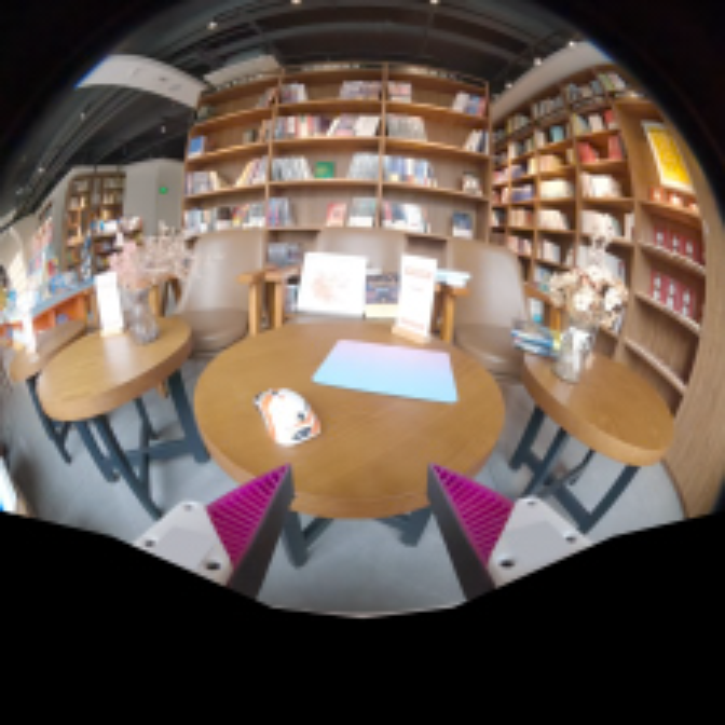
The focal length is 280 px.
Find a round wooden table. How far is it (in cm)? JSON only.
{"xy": [351, 438], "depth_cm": 38.1}
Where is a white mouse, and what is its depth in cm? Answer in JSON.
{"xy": [289, 415], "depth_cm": 36.1}
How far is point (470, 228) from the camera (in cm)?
198.6
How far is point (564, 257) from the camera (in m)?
2.29
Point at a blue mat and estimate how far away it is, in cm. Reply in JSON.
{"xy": [386, 373], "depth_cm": 54.8}
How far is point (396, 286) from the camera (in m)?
1.21
